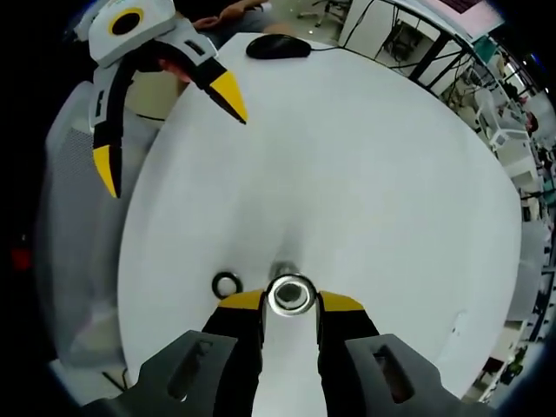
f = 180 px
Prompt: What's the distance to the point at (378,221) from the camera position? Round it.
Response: 8 inches

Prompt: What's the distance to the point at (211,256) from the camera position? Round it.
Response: 7 inches

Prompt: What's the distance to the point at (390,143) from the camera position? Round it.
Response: 9 inches

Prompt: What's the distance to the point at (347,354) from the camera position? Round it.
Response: 2 inches

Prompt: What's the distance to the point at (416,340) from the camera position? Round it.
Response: 7 inches

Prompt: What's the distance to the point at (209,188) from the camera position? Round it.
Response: 8 inches

